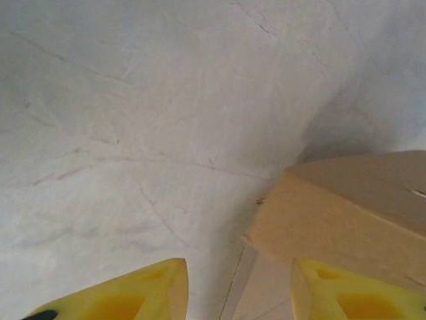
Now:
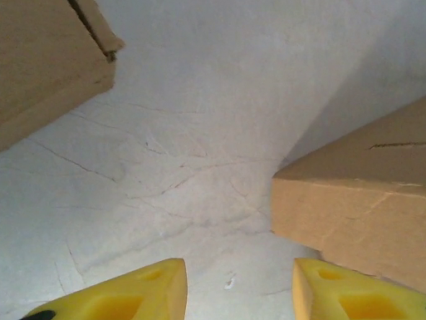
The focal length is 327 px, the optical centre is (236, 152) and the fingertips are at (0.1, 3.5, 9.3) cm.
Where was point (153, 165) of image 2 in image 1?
[29, 141]
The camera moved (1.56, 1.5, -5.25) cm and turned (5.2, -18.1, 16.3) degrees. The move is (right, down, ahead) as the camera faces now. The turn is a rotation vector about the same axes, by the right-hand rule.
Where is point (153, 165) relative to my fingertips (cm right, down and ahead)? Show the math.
Same point in image 1: (29, 141)
Lens distortion: small
Without the rotation = (29, 141) rotated by (-5.2, 18.1, -16.3) degrees = (159, 208)
Disparity in y = 208 − 165 = 43 px
Pixels from centre = 208 − 152 = 56 px
Depth = (focal length × move down − pixels from centre × move ahead) / disparity = (327 × 1.5 − 56 × (-5.25)) / 43 = (490.5 − (-294)) / 43 = 784.5 / 43 = 18.2 cm
Right of the camera = (x − centre x) × depth / focal length = (153 − 236) × 18.2 / 327 = -4.6 cm
Down from the camera = (y − centre y) × depth / focal length = (165 − 152) × 18.2 / 327 = 0.7 cm
From the fingertips = (right, down, depth) − fingertips = (-4.6, 0.7, 18.2) − (0.1, 3.5, 9.3) = (-4.7, -2.8, 8.9) cm
Between the fingers? no
